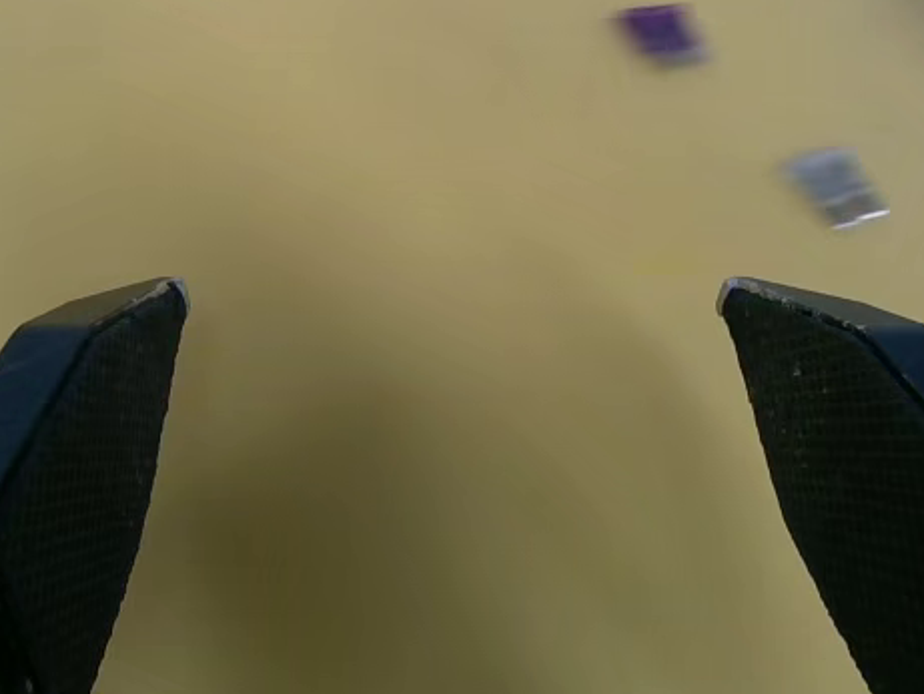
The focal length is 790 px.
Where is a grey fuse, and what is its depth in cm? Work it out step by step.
Position in the image: (836, 183)
Endpoints: (812, 150), (857, 223)
Span in the image = √((857 - 812)² + (223 - 150)²) = 86 px
Physical span ≈ 1.9 cm
Depth = focal length × physical span / span in the image = 790 × 1.9 / 86 = 17.5 cm
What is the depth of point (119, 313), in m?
0.081
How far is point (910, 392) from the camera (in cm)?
6.8
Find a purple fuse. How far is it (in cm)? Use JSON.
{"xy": [658, 33], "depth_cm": 18.8}
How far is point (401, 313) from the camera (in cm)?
11.9
